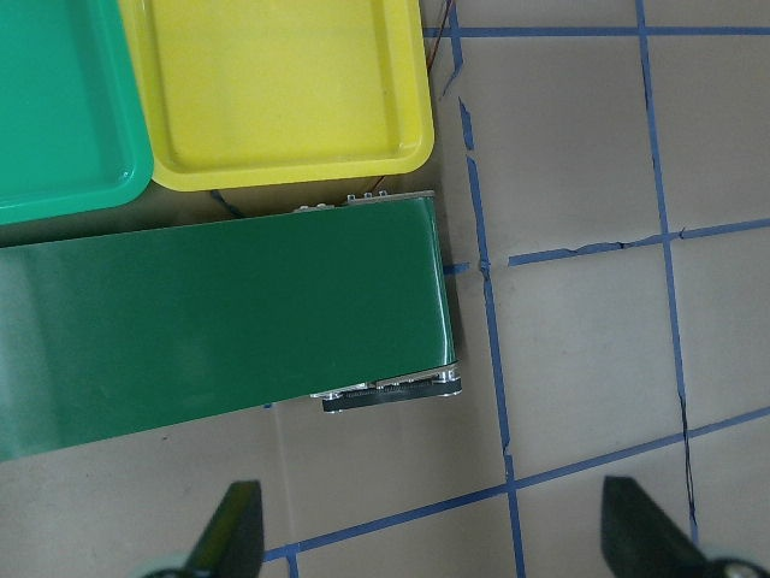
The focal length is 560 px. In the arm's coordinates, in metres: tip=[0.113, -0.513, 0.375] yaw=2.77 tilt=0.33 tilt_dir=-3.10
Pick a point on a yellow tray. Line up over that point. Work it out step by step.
Yellow tray: pixel (262, 90)
Spot straight below the gripper: (292, 375)
Error right in the image: about -0.016 m
Error up in the image: about 0.253 m
Image right, in the arm's axes = (cos(yaw), sin(yaw)) = (cos(2.77), sin(2.77)) = (-0.932, 0.363)
Image up, in the arm's axes = (-sin(yaw), cos(yaw)) = (-0.363, -0.932)
Move = error right * image right + error up * image up = -0.016 * (-0.932, 0.363) + 0.253 * (-0.363, -0.932) = (-0.077, -0.242) m
New position = tip + move = (0.113, -0.513) + (-0.077, -0.242) = (0.036, -0.755) m
Distance to move = sqrt((-0.077)^2 + (-0.242)^2) = 0.254 m
Already lined up (within 0.02 m)? 0.254 >= 0.02, so no
